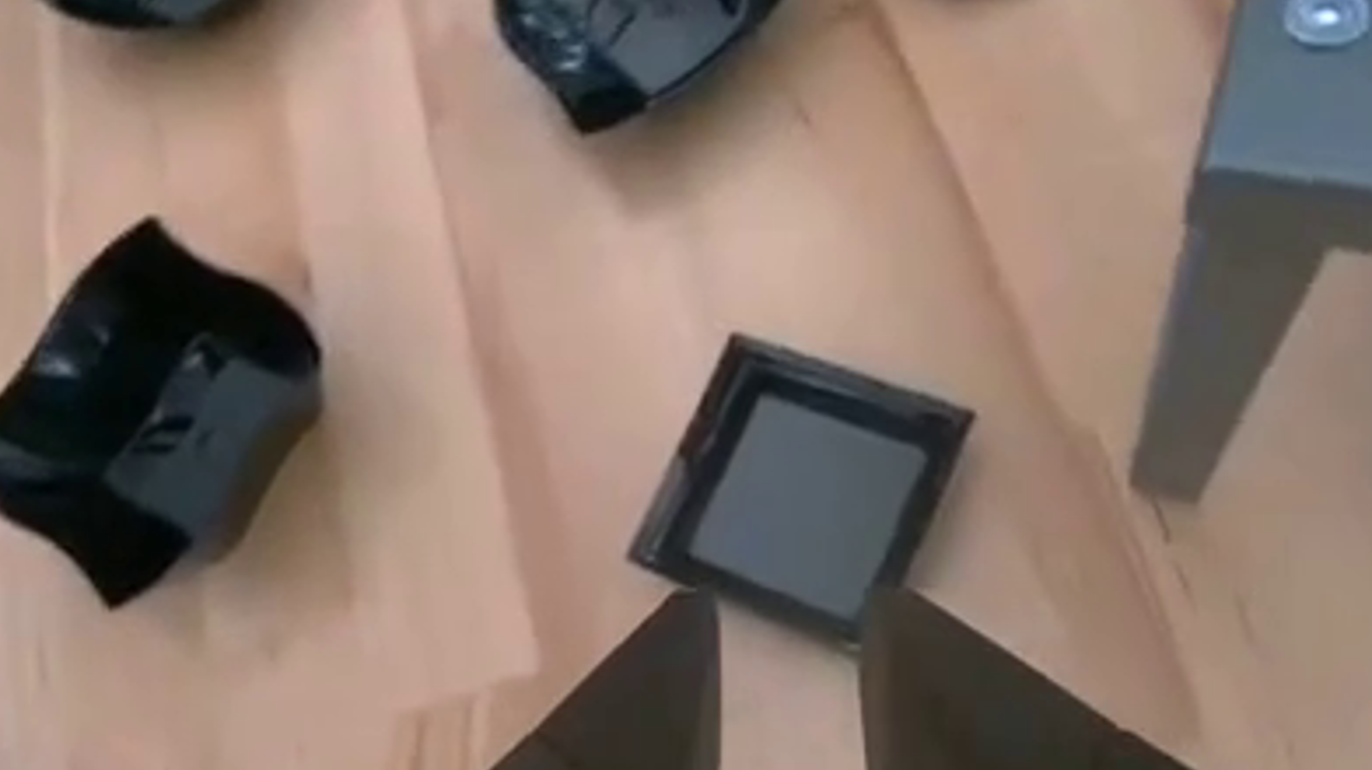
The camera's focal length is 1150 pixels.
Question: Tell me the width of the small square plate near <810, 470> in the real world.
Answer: Somewhere near 6.1 cm.

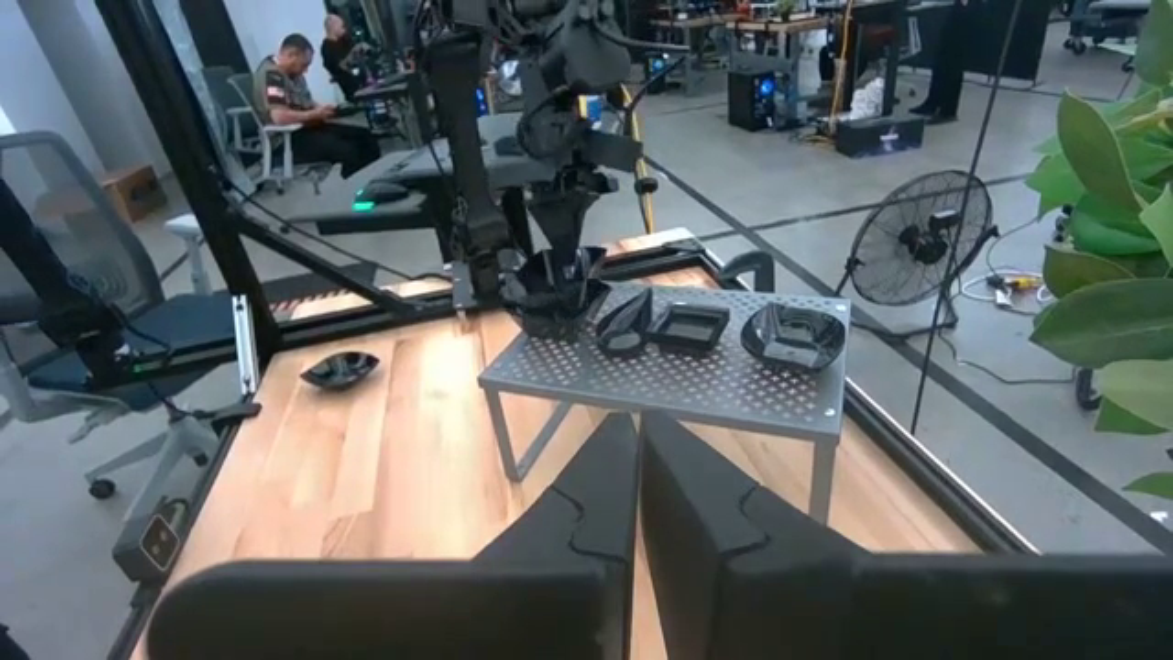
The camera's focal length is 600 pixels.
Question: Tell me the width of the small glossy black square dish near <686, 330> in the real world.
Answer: Somewhere near 6.3 cm.

